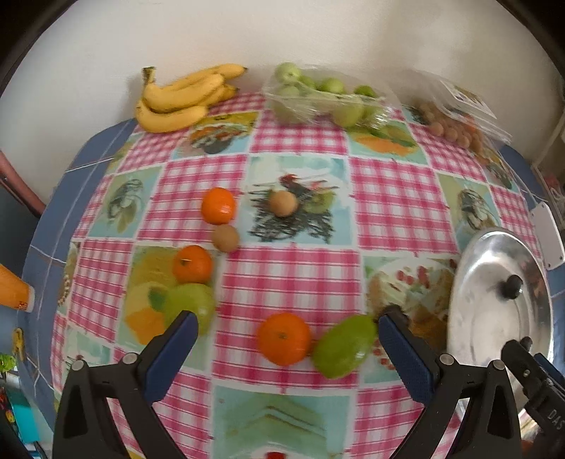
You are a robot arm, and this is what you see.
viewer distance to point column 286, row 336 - 5.4 in.
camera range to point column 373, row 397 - 5.5 in.
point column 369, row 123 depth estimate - 9.7 in.
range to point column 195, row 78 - 10.6 in.
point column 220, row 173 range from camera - 9.6 in.
